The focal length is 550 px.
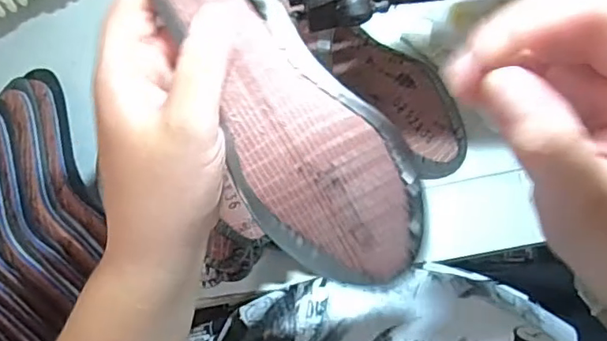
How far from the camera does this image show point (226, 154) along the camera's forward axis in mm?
246

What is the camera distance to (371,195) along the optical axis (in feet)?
0.86

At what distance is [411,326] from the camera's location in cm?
33.3

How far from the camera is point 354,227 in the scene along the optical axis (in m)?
0.27

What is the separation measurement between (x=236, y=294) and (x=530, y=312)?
0.767 ft

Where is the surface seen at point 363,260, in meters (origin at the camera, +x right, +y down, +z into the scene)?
(0.029, 0.045, 0.276)

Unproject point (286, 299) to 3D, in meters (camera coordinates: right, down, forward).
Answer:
(-0.015, 0.098, 0.408)

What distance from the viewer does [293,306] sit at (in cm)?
40.1

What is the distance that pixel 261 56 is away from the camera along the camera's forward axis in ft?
0.82

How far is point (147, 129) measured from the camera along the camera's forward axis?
224mm

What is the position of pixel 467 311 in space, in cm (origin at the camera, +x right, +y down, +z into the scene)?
(9.4, 8.2, 32.3)

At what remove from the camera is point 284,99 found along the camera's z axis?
0.25 m

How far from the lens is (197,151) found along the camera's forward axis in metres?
0.23
